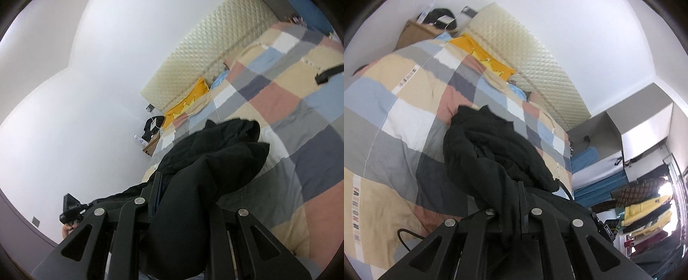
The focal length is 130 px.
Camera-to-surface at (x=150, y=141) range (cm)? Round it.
Around 174 cm.
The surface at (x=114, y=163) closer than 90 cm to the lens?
No
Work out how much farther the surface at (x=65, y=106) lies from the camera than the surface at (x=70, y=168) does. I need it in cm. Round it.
By about 19 cm.
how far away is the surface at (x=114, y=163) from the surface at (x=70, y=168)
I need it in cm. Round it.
About 57 cm, straight-line.
